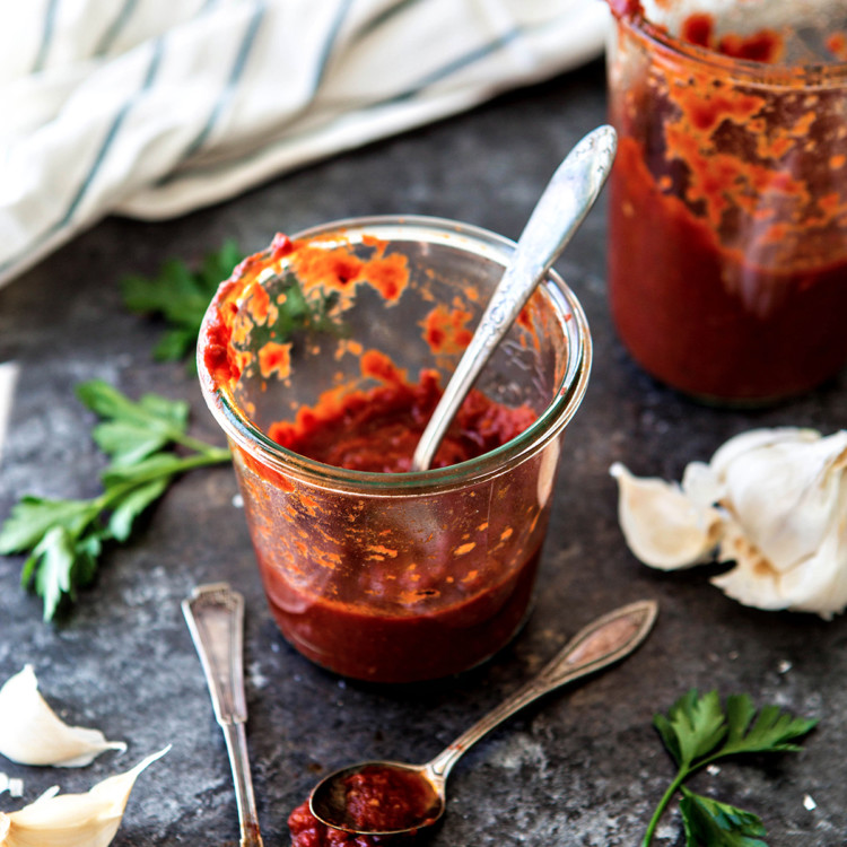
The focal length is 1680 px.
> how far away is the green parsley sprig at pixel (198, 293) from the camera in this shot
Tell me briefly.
Looks like 399 millimetres.
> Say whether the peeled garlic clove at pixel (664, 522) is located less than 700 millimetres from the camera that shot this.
yep
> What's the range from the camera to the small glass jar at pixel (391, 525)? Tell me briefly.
About 296 millimetres.
